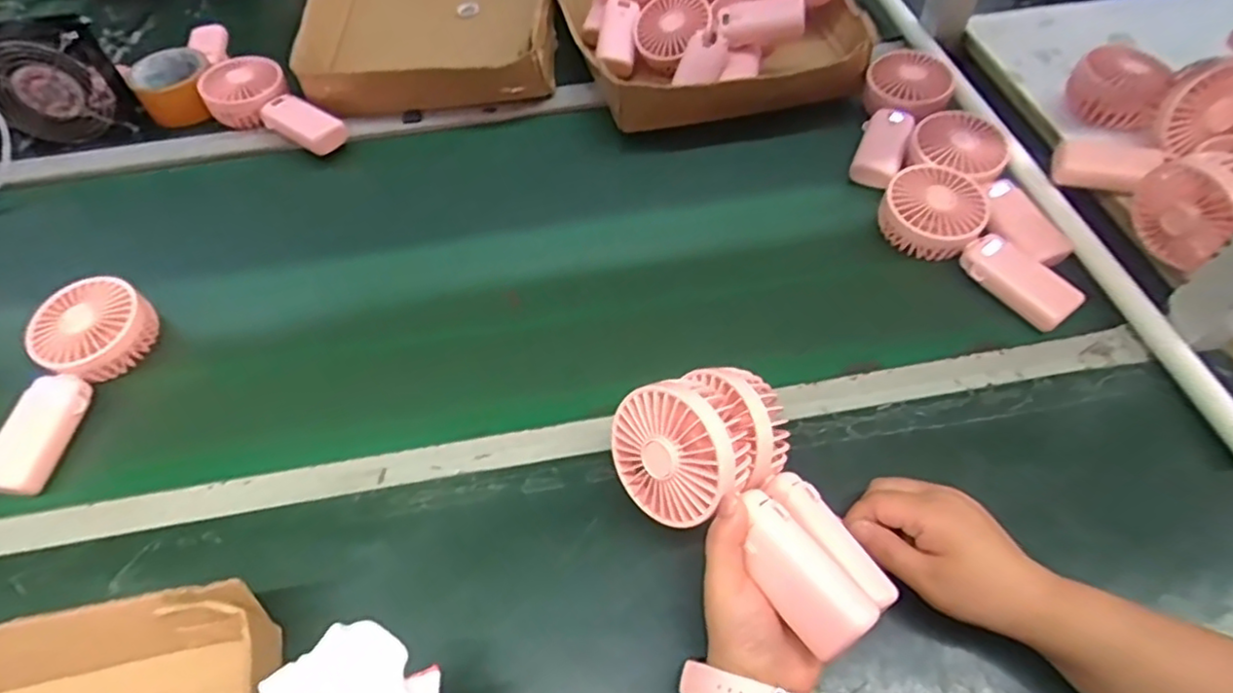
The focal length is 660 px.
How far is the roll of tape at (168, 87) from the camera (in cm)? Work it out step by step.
Edges: (129, 68), (206, 68)
Physical size ~ 8.9 cm
Apparent size = 206 - 129 = 77 px
Depth = focal length * physical size / apparent size = 660 * 8.9 / 77 = 76.3 cm
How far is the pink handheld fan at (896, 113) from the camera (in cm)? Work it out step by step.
Edges: (909, 49), (884, 189)
Physical size ~ 15.0 cm
Apparent size = sqrt((909 - 884)**2 + (189 - 49)**2) = 142 px
Depth = focal length * physical size / apparent size = 660 * 15.0 / 142 = 69.7 cm
